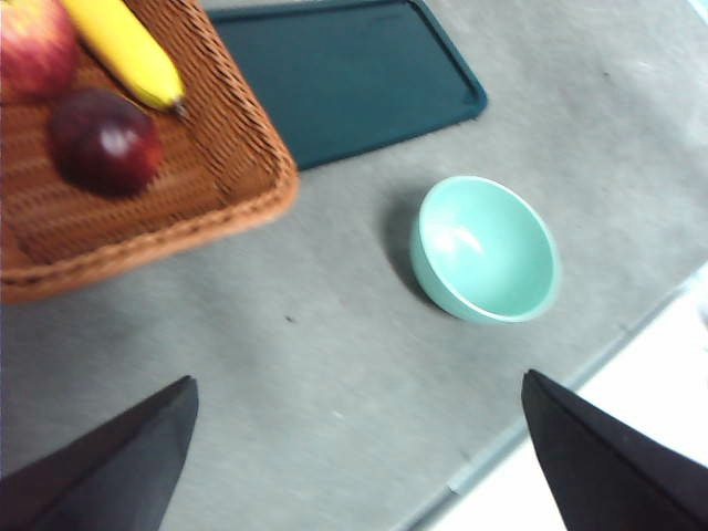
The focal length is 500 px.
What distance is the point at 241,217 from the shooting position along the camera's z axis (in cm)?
30.7

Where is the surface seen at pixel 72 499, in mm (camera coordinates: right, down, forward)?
(-45, 36, 78)

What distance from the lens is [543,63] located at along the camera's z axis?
60.8 cm

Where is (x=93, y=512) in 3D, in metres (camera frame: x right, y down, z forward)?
(-0.044, 0.041, 0.083)

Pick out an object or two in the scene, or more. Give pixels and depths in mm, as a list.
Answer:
- banana [125, 48]: 336 mm
- wicker basket [220, 165]: 363 mm
- plum [103, 141]: 288 mm
- counter [331, 365]: 355 mm

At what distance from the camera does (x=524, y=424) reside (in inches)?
15.54

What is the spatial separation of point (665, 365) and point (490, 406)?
206 mm

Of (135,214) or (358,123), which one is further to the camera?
(358,123)

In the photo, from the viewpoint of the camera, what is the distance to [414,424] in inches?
14.19

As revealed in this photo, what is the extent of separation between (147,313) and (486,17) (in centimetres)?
51.6

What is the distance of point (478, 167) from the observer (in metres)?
0.49

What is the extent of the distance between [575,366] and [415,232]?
0.19 metres

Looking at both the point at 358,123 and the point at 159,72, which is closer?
the point at 159,72

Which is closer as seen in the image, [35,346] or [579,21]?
[35,346]

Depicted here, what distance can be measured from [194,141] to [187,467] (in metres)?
0.23

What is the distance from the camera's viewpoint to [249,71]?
0.43 meters

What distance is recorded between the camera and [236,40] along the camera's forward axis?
1.434 feet

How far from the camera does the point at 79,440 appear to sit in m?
0.09
